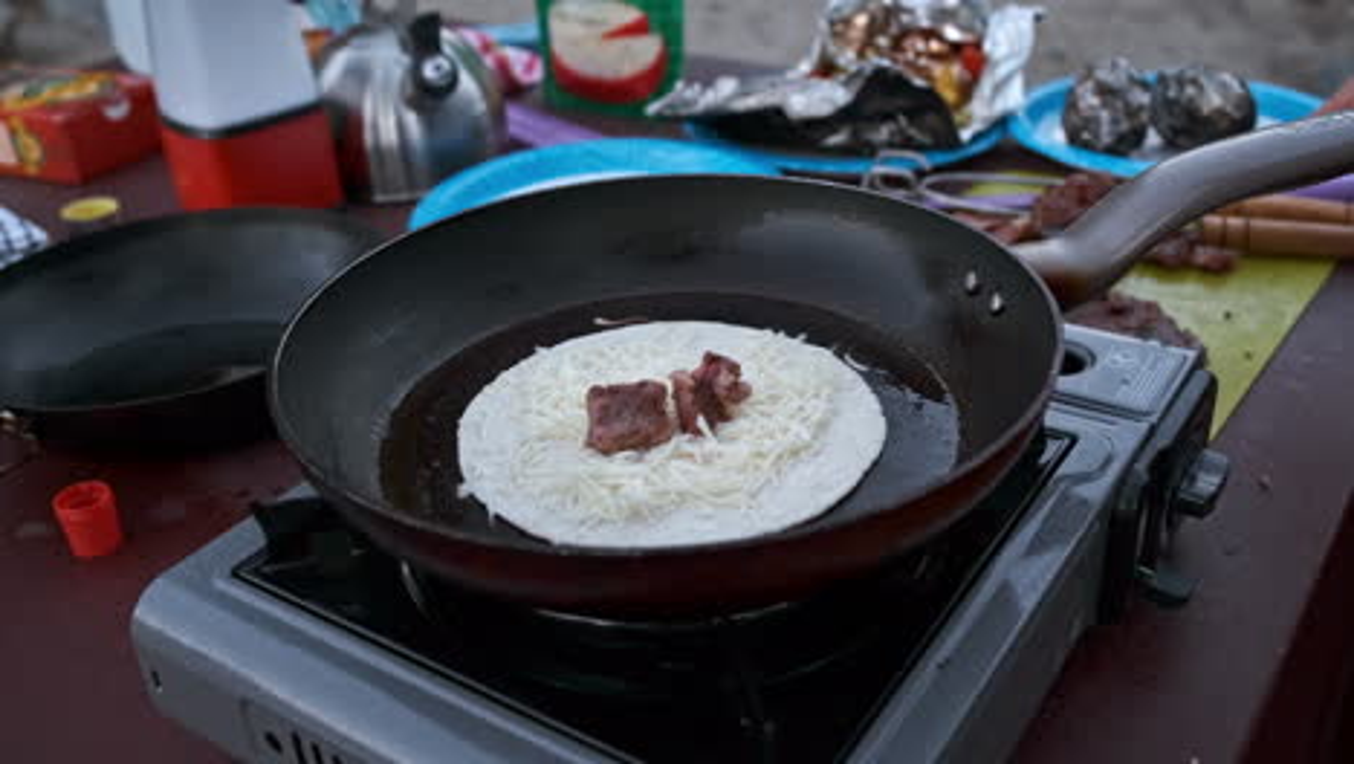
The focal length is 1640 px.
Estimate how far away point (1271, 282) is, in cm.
88.7
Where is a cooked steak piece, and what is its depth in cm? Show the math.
Position in the image: (629, 418)
Edge pixels: (588, 423), (666, 412)
Size in the image = sqrt((666 - 588)**2 + (423 - 412)**2) = 79 px
Real size ~ 3.2 cm
Depth = focal length * real size / size in the image = 1640 * 3.2 / 79 = 66.4 cm
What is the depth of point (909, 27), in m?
1.13
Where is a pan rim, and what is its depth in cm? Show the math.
Position in the image: (707, 545)
Edge pixels: (273, 418), (1054, 377)
Size in the image = sqrt((1054 - 273)**2 + (418 - 377)**2) = 782 px
Real size ~ 26.3 cm
Depth = focal length * real size / size in the image = 1640 * 26.3 / 782 = 55.2 cm
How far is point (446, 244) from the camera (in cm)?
73.2
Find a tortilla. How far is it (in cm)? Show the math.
Position in the image: (687, 470)
Edge pixels: (461, 455), (883, 426)
Size in the image = sqrt((883 - 461)**2 + (455 - 426)**2) = 423 px
Real size ~ 17.6 cm
Depth = focal length * real size / size in the image = 1640 * 17.6 / 423 = 68.2 cm
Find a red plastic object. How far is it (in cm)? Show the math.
Position in the image: (256, 166)
Edge pixels: (172, 166), (337, 163)
Size in the image = sqrt((337 - 172)**2 + (166 - 163)**2) = 165 px
Real size ~ 9.7 cm
Depth = focal length * real size / size in the image = 1640 * 9.7 / 165 = 96.4 cm
